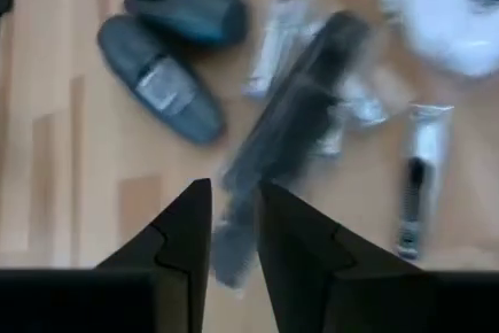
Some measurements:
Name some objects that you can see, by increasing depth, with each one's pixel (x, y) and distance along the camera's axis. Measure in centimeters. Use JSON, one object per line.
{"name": "clear plastic packet", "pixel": [428, 139], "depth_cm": 19.1}
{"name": "clear plastic packet", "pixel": [328, 146], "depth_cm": 21.0}
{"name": "dark gray computer mouse", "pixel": [166, 86], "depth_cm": 24.0}

